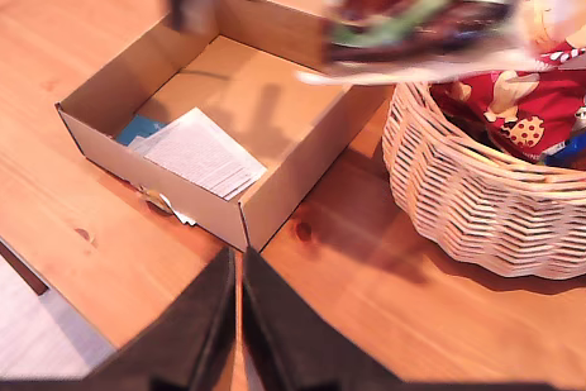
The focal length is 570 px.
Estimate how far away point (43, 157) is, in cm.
52.2
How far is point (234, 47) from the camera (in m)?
0.583
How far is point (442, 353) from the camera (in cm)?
35.9
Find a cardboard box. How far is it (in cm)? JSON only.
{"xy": [233, 71], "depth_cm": 55.8}
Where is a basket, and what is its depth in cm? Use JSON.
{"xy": [511, 217], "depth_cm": 31.8}
